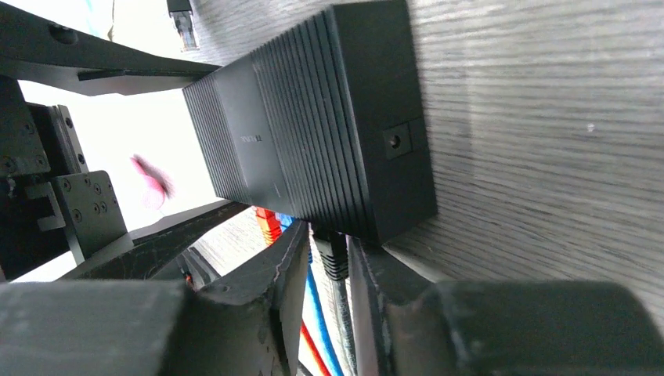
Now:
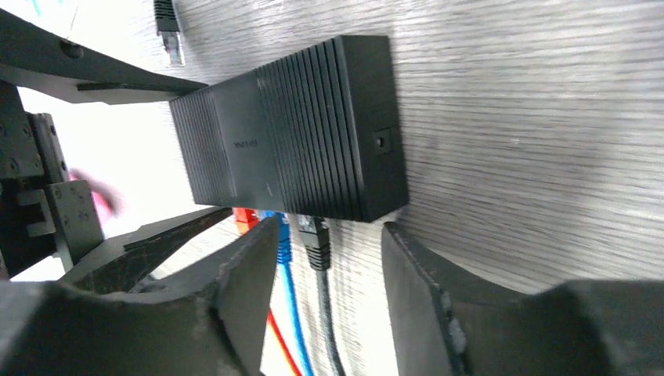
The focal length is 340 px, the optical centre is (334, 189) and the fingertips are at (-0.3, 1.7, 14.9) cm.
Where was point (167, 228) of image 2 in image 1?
[180, 221]
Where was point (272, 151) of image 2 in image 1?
[275, 148]
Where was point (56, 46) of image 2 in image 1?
[46, 32]
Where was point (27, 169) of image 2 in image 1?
[28, 166]
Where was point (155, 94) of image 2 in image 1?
[167, 80]
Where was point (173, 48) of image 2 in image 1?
[186, 29]
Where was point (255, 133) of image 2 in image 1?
[258, 126]
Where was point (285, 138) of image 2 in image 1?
[285, 134]
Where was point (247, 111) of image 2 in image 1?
[248, 101]
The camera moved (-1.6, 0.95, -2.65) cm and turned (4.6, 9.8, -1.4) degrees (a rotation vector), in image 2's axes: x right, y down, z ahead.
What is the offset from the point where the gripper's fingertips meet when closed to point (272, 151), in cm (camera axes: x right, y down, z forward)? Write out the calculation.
In image 1: (275, 148)
Lens distortion: small
Corrected for the turn = (275, 148) rotated by (-4.6, -9.8, 1.4) degrees = (214, 172)
Disparity in x = 214 - 272 = -58 px
Pixels from centre = 214 - 334 = -120 px
Depth = (focal length * move right - pixels from centre * move ahead) / disparity = (340 * (-1.6) - (-120) * (-2.65)) / (-58) = (-544 - 318) / (-58) = -862 / (-58) = 14.9 cm
Right of the camera = (x - centre x) * depth / focal length = (272 - 334) * 14.9 / 340 = -2.7 cm
Down from the camera = (y - centre y) * depth / focal length = (151 - 189) * 14.9 / 340 = -1.7 cm
Offset = (right, down, depth) - fingertips = (-2.7, -1.7, 14.9) - (-0.3, 1.7, 14.9) = (-2.4, -3.4, 0.0) cm
Would the fingertips close on that exact spot? no
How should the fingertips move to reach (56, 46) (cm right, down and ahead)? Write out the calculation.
In image 1: (46, 32)
Lens distortion: small
Corrected for the turn = (46, 32) rotated by (-4.6, -9.8, 1.4) degrees = (-53, 30)
Disparity in x = -53 - 56 = -109 px
Pixels from centre = -53 - 334 = -387 px
Depth = (focal length * move right - pixels from centre * move ahead) / disparity = (340 * (-1.6) - (-387) * (-2.65)) / (-109) = (-544 - 1025.55) / (-109) = -1569.55 / (-109) = 14.4 cm
Right of the camera = (x - centre x) * depth / focal length = (56 - 334) * 14.4 / 340 = -11.8 cm
Down from the camera = (y - centre y) * depth / focal length = (46 - 189) * 14.4 / 340 = -6.1 cm
Offset = (right, down, depth) - fingertips = (-11.8, -6.1, 14.4) - (-0.3, 1.7, 14.9) = (-11.5, -7.8, -0.5) cm
Would the fingertips close on that exact spot? no
